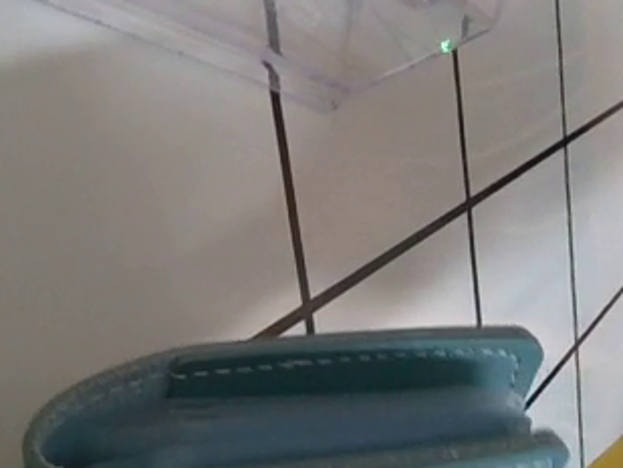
the point at (x=132, y=345) camera depth:
6.6 in
the point at (x=537, y=400) / the point at (x=617, y=311) distance:
4.7 in
depth at the point at (x=248, y=245):
7.7 in
less depth (the point at (x=617, y=311) vs the point at (x=537, y=400)):
The point at (x=537, y=400)
range to the point at (x=347, y=196):
9.0 in
direct distance the point at (x=132, y=345)–the point at (x=248, y=245):
1.7 in
